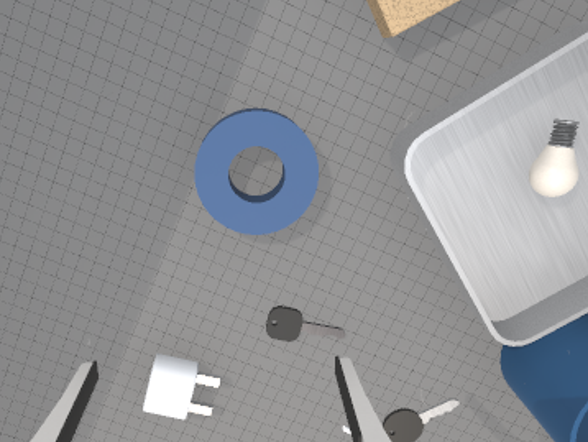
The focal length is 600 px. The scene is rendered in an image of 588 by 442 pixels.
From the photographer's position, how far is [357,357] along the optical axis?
394mm

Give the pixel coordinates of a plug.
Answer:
(176, 388)

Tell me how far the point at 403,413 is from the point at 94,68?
0.294m

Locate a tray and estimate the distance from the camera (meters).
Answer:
(583, 230), 0.381 meters

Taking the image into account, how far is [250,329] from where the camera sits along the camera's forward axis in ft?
1.252

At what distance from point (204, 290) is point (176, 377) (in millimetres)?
57

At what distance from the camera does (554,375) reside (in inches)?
13.51

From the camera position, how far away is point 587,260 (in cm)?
38.6

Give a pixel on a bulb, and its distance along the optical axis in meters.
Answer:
(555,161), 0.345 meters

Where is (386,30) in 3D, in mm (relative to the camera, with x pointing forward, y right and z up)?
(325, 48, 99)

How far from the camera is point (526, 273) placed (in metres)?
0.385

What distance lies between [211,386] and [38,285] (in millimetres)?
129

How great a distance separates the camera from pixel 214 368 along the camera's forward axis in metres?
0.387

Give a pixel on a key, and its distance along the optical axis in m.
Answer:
(296, 326), 0.380 m

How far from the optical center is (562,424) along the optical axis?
326 mm

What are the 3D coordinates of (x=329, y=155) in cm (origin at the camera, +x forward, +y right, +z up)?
(35.7, 2.0, 3.8)

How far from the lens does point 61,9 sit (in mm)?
323
